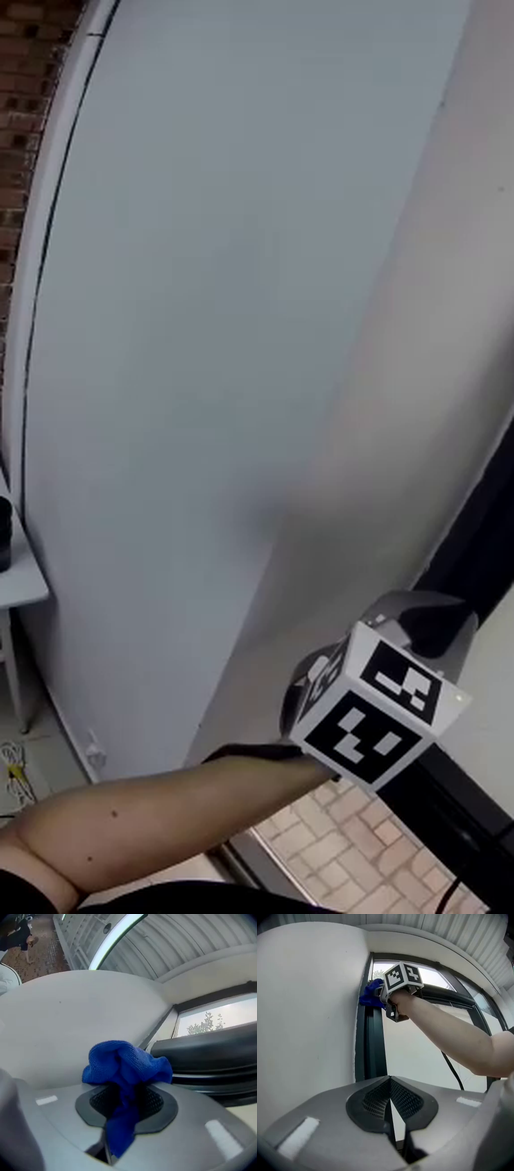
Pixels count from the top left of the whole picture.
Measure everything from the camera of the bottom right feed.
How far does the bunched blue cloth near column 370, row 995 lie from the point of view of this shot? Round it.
Along the camera's viewing axis, the bunched blue cloth near column 370, row 995 is 10 inches out.
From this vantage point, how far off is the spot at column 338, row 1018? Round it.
The distance between the lens and the spot at column 338, row 1018 is 6 inches.
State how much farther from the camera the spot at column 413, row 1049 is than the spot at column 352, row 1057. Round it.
The additional distance from the camera to the spot at column 413, row 1049, beyond the spot at column 352, row 1057, is 5 inches.
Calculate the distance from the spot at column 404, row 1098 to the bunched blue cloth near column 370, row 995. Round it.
The Euclidean distance from the spot at column 404, row 1098 to the bunched blue cloth near column 370, row 995 measures 12 inches.
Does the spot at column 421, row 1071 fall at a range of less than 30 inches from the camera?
yes
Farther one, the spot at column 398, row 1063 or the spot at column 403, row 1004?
Comparing the spot at column 403, row 1004 and the spot at column 398, row 1063, the more distant object is the spot at column 398, row 1063.
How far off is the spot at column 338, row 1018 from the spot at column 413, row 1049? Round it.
The actual distance between the spot at column 413, row 1049 and the spot at column 338, row 1018 is close to 12 inches.
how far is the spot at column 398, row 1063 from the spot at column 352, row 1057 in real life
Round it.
Measured in 3D, the distance from the spot at column 352, row 1057 to the spot at column 398, row 1063 is 7 inches.
